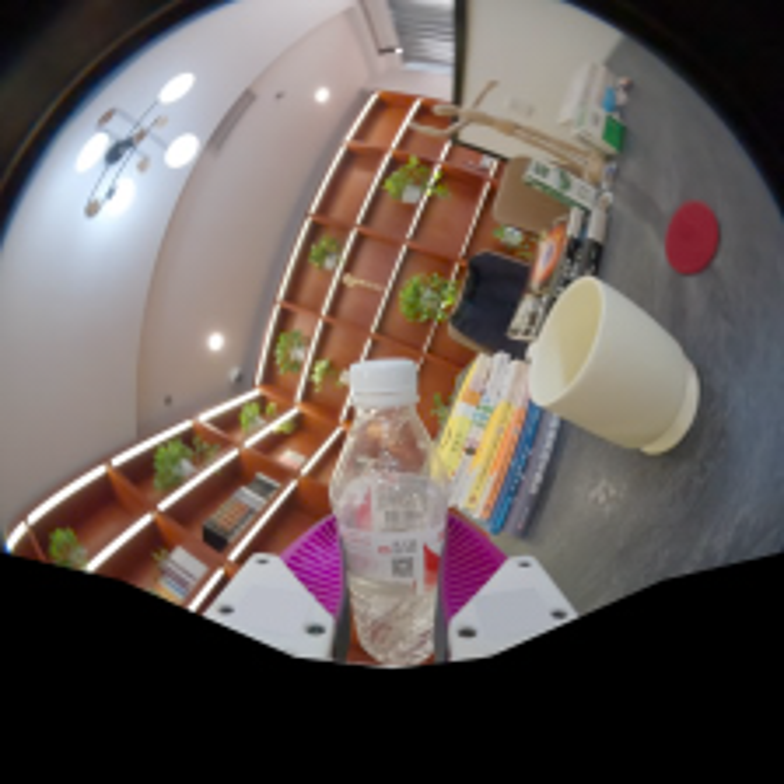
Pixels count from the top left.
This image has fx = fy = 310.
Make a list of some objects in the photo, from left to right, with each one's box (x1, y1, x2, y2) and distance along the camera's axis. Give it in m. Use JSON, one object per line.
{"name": "wooden bookshelf", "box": [14, 91, 504, 612], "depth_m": 2.393}
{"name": "green potted plant", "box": [154, 438, 196, 490], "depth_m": 1.302}
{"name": "green potted plant", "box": [192, 434, 220, 466], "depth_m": 1.473}
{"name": "green potted plant", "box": [238, 402, 266, 434], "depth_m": 2.184}
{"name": "green potted plant", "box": [276, 329, 308, 374], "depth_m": 2.474}
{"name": "green potted plant", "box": [308, 234, 343, 270], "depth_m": 2.283}
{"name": "green potted plant", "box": [312, 360, 346, 392], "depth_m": 2.537}
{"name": "green potted plant", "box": [382, 154, 448, 203], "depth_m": 2.026}
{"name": "green potted plant", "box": [399, 273, 458, 322], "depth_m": 2.227}
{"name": "book", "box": [438, 354, 490, 480], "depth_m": 0.422}
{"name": "book", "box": [448, 354, 511, 508], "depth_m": 0.377}
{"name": "book", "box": [462, 360, 522, 514], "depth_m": 0.366}
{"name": "book", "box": [476, 364, 528, 522], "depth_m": 0.352}
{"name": "book", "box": [486, 402, 542, 536], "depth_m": 0.321}
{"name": "green potted plant", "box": [494, 228, 522, 248], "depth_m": 2.014}
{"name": "book", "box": [504, 413, 560, 536], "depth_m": 0.301}

